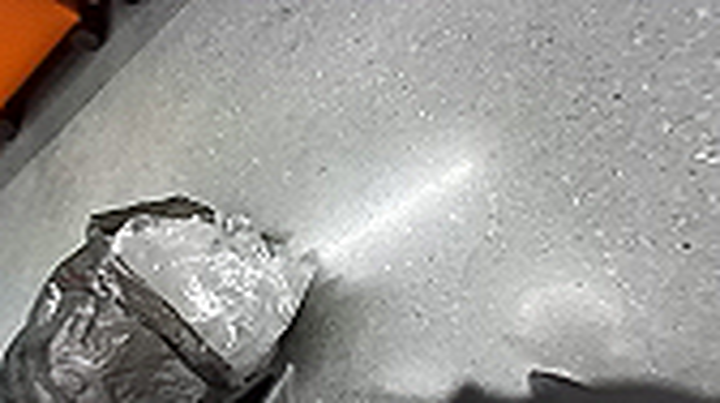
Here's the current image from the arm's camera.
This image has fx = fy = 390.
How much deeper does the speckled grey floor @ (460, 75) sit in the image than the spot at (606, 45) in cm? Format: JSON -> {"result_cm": 7.3}
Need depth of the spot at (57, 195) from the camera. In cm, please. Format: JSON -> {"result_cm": 92.3}
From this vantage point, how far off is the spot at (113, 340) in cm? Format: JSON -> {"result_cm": 34.0}
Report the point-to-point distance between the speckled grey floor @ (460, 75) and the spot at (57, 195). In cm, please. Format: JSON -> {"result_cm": 96.4}
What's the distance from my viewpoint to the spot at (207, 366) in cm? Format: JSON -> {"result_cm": 35.8}
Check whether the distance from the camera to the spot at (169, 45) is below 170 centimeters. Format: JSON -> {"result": true}
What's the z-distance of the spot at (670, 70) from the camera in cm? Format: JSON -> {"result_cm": 37.7}
